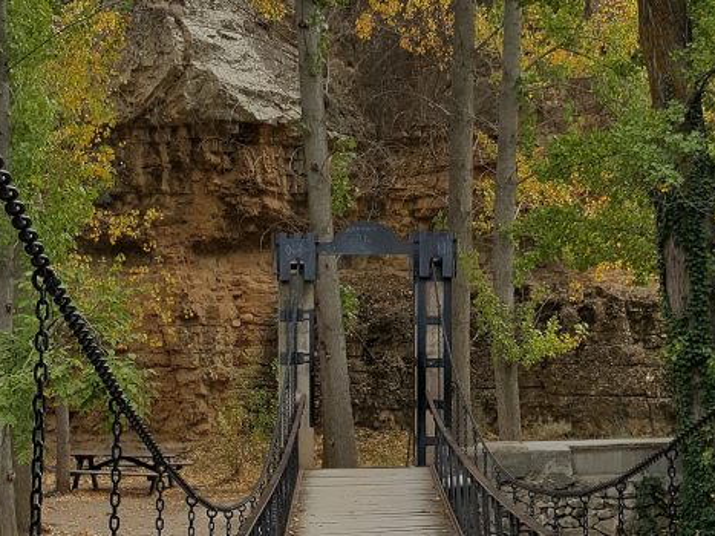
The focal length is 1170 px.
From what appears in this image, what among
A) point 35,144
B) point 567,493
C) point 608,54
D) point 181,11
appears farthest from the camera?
point 181,11

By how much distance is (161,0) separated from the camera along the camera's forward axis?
21.2m

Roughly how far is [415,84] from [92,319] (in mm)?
13051

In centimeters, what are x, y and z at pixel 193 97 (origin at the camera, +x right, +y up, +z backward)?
(-291, 305, -2118)

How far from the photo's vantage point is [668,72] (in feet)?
37.4

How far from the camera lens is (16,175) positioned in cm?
1116

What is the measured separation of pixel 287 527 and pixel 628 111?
5500 mm

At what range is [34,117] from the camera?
11403mm

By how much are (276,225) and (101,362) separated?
703 inches

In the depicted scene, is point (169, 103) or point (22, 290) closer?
point (22, 290)

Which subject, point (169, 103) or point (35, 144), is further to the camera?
point (169, 103)

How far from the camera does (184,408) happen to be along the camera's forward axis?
2089 cm

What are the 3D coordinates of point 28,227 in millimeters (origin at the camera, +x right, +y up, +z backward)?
(-898, 111, -3277)

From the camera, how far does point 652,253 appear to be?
488 inches

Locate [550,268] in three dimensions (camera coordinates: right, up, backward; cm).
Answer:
(373, -1, -2248)

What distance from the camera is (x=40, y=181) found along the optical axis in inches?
444

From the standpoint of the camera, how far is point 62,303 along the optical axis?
3.65 meters

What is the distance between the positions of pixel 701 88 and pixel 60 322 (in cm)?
730

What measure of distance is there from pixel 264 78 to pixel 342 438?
29.5ft

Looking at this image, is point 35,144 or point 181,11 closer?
point 35,144

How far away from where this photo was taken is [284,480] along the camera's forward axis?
946cm

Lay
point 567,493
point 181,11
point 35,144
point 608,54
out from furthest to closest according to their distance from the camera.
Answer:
point 181,11
point 608,54
point 35,144
point 567,493

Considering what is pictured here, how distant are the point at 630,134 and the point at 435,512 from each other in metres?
3.86
